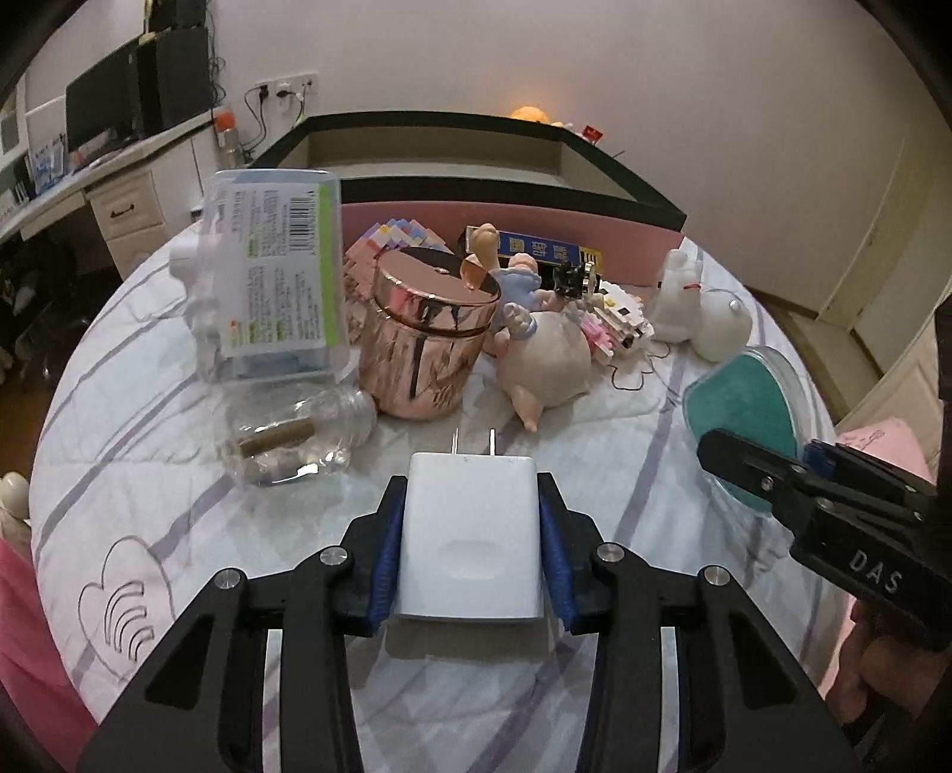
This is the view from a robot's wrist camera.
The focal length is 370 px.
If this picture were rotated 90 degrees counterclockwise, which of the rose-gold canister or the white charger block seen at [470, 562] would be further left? the rose-gold canister
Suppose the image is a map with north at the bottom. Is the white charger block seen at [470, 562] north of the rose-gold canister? yes
